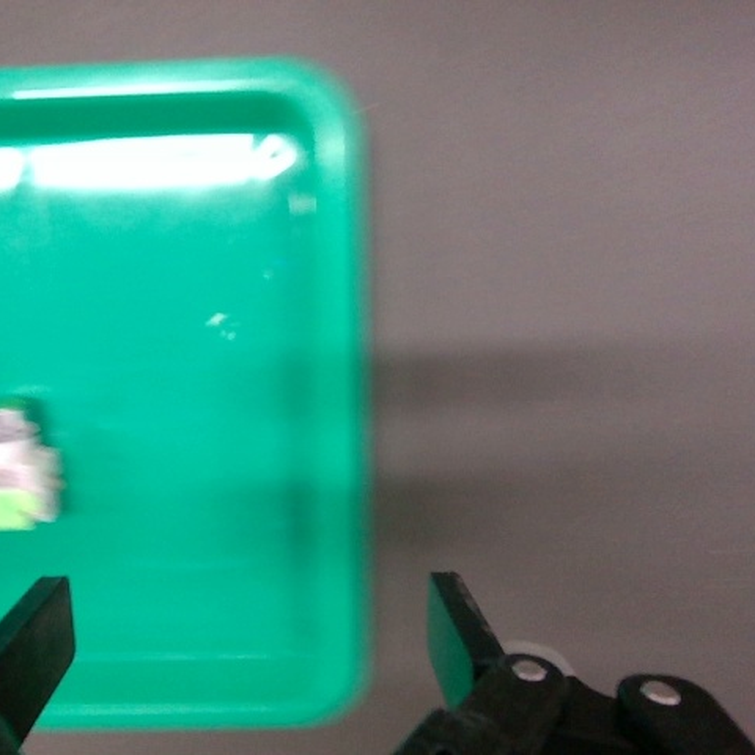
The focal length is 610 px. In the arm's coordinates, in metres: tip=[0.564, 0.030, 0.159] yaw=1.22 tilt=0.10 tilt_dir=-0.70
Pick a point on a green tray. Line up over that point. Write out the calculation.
Green tray: pixel (120, 244)
Spot straight below the gripper: (282, 443)
Offset right in the picture ~ -0.080 m
Offset up in the picture ~ 0.106 m
Picture right, in the arm's axes = (cos(yaw), sin(yaw)) = (cos(1.22), sin(1.22)) = (0.344, 0.939)
Picture up, in the arm's axes = (-sin(yaw), cos(yaw)) = (-0.939, 0.344)
Move = offset right * picture right + offset up * picture up = -0.080 * (0.344, 0.939) + 0.106 * (-0.939, 0.344) = (-0.127, -0.039) m
Target = tip + move = (0.564, 0.030) + (-0.127, -0.039) = (0.437, -0.009) m
Distance to move = sqrt((-0.127)**2 + (-0.039)**2) = 0.133 m
Lined up before moving (within 0.02 m)? 0.133 >= 0.02, so no
